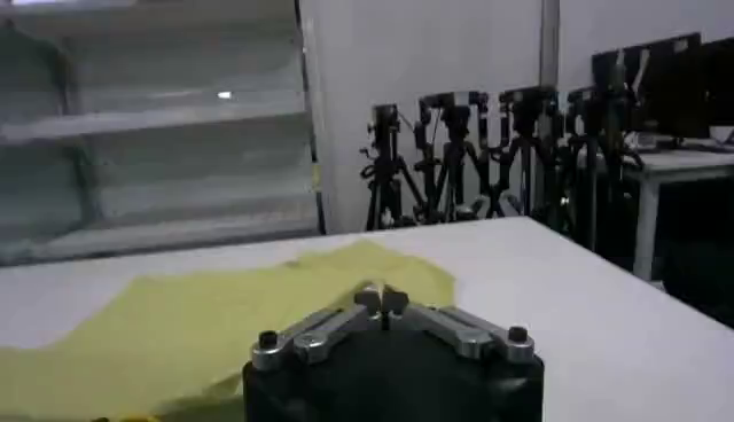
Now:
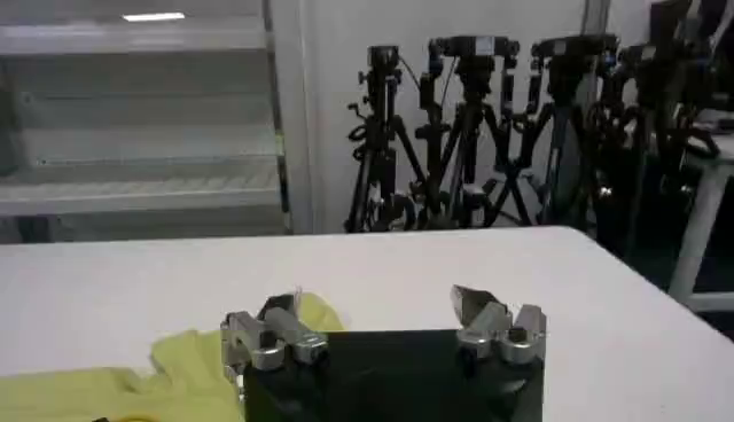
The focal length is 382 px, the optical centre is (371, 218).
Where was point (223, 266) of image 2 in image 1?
[304, 252]
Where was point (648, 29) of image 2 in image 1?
[592, 75]
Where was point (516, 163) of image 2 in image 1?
[496, 186]
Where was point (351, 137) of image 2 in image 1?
[363, 174]
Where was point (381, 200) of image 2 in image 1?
[392, 220]
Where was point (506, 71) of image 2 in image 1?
[480, 116]
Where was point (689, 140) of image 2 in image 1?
[624, 158]
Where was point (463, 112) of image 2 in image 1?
[450, 149]
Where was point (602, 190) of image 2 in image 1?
[562, 200]
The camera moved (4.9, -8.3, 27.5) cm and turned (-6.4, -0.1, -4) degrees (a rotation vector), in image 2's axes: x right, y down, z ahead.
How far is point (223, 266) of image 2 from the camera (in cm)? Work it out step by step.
In image 1: (304, 252)
Lens distortion: small
Corrected for the turn = (304, 252) rotated by (6.4, 0.1, 4) degrees = (304, 205)
Parallax in x = 304 - 223 = 81 px
Pixels from centre = 304 - 371 = -67 px
Depth = (focal length * move right - pixels from centre * move ahead) / parallax = (382 * 4.9 - (-67) * 27.5) / 81 = (1871.8 - (-1842.5)) / 81 = 3714.3 / 81 = 45.9 cm
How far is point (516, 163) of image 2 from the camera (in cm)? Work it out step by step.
In image 1: (496, 186)
Lens distortion: small
Corrected for the turn = (496, 186) rotated by (6.4, 0.1, 4) degrees = (502, 151)
Parallax in x = 502 - 516 = -14 px
Pixels from centre = 502 - 371 = 131 px
Depth = (focal length * move right - pixels from centre * move ahead) / parallax = (382 * 4.9 - 131 * 27.5) / (-14) = (1871.8 - 3602.5) / (-14) = -1730.7 / (-14) = 123.6 cm
